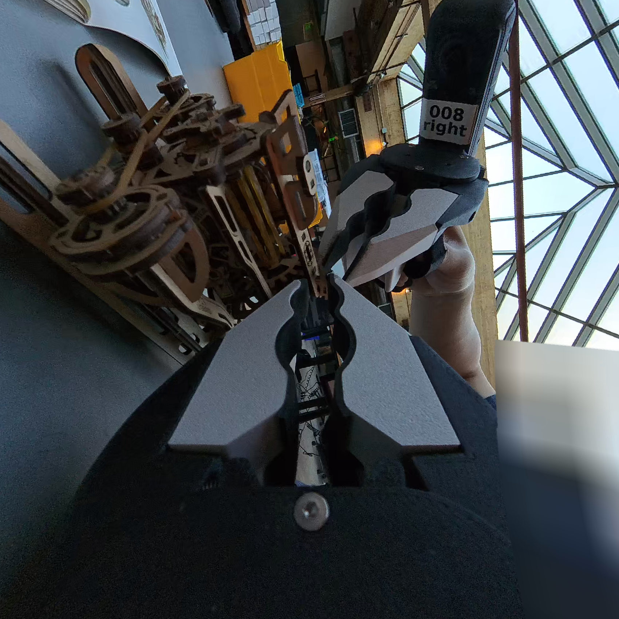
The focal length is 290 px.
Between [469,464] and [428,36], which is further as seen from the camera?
[428,36]

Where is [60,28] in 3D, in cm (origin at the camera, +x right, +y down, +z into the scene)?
(-10.1, -11.5, 12.3)

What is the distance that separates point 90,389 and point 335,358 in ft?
11.722

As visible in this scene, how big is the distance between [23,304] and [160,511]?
7.0cm

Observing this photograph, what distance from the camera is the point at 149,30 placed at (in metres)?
0.186

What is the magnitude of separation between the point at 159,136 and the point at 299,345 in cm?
9.1

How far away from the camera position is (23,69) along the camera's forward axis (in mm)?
101

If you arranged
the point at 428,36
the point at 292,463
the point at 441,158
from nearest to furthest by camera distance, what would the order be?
the point at 428,36, the point at 441,158, the point at 292,463

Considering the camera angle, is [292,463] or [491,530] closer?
[491,530]

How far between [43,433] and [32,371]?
0.055 ft

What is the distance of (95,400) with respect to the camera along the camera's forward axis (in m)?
0.097

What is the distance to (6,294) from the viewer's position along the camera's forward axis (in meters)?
0.079

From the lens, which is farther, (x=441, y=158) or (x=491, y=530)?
(x=441, y=158)

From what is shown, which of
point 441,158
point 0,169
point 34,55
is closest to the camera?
point 0,169

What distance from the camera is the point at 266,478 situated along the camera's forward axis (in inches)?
7.91

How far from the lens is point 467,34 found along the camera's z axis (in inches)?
6.37

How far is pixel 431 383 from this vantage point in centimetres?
7.7

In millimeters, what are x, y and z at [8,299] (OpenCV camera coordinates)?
(-78, -3, 79)

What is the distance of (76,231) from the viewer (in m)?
0.075

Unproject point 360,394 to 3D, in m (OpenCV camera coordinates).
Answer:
(0.014, 0.022, 0.076)

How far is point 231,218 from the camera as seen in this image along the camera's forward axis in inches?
4.05

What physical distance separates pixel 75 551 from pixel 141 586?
0.017 metres

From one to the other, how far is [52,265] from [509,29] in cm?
25.6
